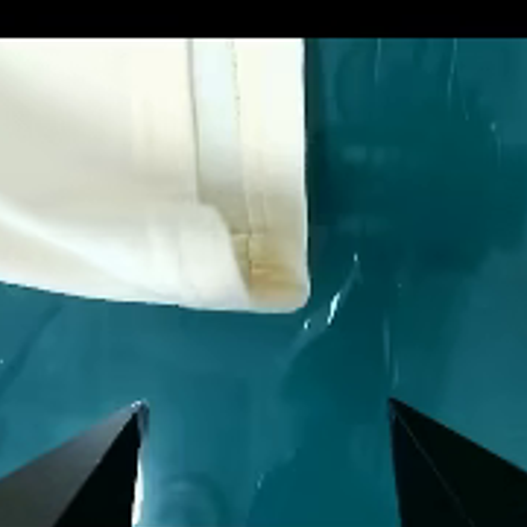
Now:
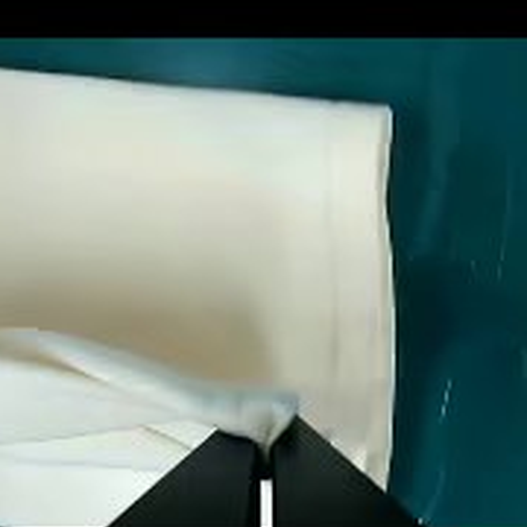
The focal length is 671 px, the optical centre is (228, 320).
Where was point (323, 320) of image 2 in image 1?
out of view
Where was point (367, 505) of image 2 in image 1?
on the gripper
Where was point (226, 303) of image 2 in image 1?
out of view
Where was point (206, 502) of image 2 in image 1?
on the gripper
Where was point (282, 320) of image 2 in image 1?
out of view
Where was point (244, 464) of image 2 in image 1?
on the gripper
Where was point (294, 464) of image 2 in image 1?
on the gripper
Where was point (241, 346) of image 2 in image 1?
out of view
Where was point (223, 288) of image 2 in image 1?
out of view
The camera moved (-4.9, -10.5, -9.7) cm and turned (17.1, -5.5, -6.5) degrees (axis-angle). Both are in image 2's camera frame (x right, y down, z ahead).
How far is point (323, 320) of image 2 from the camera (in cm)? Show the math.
Same point in image 1: out of view, so can't triangulate
Depth: about 25.0 cm
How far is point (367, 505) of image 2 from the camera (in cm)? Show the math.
Same point in image 1: it moves with the camera, so can't triangulate
Depth: about 11.0 cm
